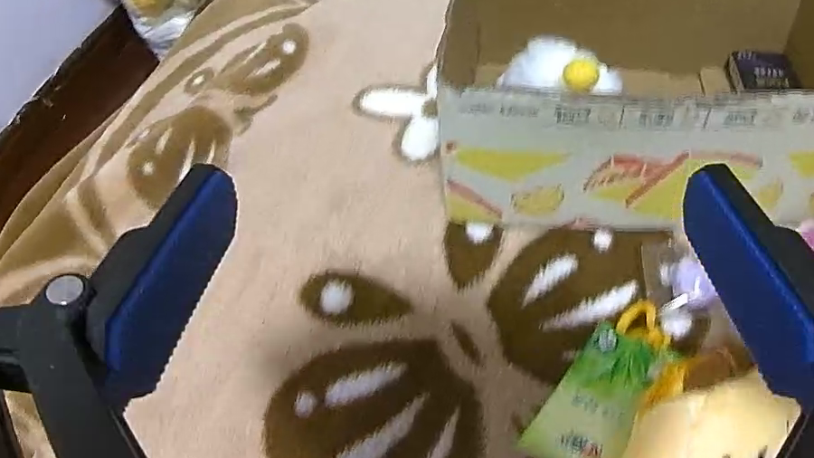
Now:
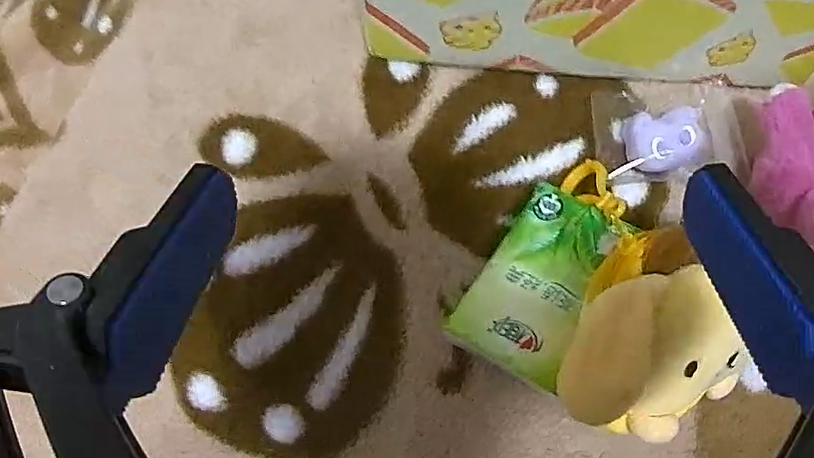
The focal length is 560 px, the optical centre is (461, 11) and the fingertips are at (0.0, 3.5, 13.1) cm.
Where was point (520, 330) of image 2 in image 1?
[583, 442]
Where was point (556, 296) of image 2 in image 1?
[613, 413]
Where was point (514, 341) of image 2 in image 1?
[577, 451]
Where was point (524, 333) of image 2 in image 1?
[586, 444]
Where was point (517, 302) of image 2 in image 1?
[580, 420]
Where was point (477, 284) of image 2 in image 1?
[546, 407]
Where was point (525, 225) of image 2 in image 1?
[586, 358]
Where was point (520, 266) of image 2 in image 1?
[582, 391]
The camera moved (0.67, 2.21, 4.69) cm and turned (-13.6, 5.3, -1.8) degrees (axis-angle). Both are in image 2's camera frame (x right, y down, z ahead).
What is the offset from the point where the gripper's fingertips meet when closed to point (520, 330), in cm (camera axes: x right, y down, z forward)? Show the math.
Match in image 1: (583, 442)
Lens distortion: too large to triangulate
Depth ≈ 17.5 cm
Right of the camera ≈ 2.1 cm
Down from the camera ≈ 11.3 cm
From the fingertips = (right, down, depth) − fingertips = (2.1, 11.3, 17.5) − (0.0, 3.5, 13.1) = (2.1, 7.8, 4.4) cm
Between the fingers? no
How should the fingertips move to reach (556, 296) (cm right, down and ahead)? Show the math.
Match in image 1: (613, 413)
Lens distortion: too large to triangulate
Depth ≈ 18.2 cm
Right of the camera ≈ 3.5 cm
Down from the camera ≈ 10.3 cm
From the fingertips = (right, down, depth) − fingertips = (3.5, 10.3, 18.2) − (0.0, 3.5, 13.1) = (3.5, 6.8, 5.1) cm
Between the fingers? no
